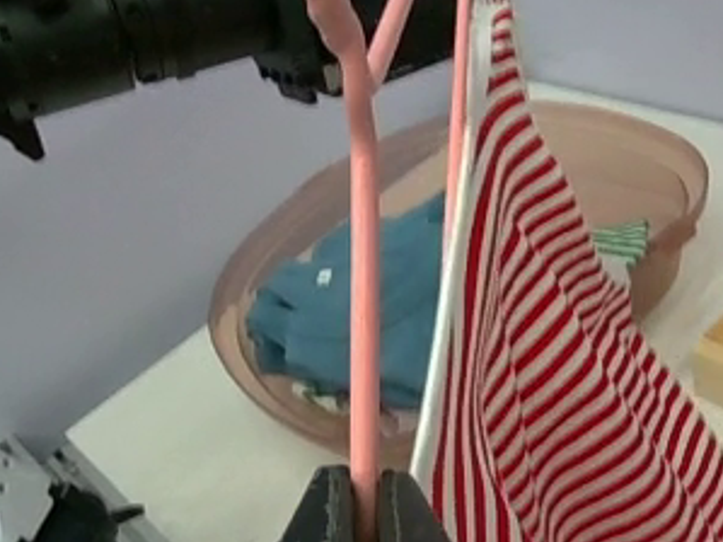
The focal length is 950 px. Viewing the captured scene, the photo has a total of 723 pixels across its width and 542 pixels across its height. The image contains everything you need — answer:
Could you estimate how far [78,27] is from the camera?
1.124 feet

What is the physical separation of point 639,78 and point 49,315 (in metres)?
0.682

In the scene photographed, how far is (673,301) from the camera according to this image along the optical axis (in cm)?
82.3

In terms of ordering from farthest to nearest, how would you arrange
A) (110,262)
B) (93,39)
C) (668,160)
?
(110,262)
(668,160)
(93,39)

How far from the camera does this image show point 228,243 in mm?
1050

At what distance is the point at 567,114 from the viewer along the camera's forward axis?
909 millimetres

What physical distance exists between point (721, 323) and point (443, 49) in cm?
41.4

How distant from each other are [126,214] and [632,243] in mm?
492

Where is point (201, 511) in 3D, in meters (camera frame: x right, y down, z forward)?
(-0.136, 0.205, 0.795)

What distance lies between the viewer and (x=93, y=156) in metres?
0.922

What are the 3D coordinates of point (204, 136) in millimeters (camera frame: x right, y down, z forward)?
(-161, -136, 990)

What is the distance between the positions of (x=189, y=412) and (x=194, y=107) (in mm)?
307

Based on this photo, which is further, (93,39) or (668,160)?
(668,160)

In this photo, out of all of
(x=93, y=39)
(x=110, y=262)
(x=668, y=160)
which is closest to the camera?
(x=93, y=39)

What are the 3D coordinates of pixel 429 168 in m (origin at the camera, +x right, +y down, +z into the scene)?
(0.069, -0.102, 0.968)

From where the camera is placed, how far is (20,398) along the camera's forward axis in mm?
948

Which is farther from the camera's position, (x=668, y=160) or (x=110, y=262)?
(x=110, y=262)

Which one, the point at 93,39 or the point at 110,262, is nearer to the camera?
the point at 93,39

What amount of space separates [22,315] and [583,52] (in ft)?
2.238

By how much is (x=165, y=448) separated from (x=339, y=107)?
1.428 feet

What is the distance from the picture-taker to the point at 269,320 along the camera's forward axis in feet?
2.726

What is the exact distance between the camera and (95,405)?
1.005 m

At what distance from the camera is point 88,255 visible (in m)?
0.949
